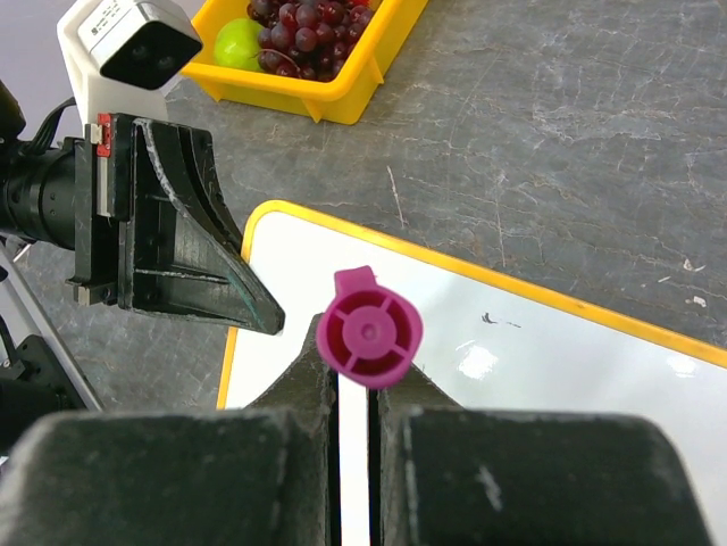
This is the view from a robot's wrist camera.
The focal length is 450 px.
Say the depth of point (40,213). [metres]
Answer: 0.232
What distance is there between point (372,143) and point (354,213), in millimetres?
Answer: 76
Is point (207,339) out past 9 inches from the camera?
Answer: Yes
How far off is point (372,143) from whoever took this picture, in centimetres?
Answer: 42.3
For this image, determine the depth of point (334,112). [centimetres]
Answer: 42.6
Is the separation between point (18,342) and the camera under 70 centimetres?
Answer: Yes
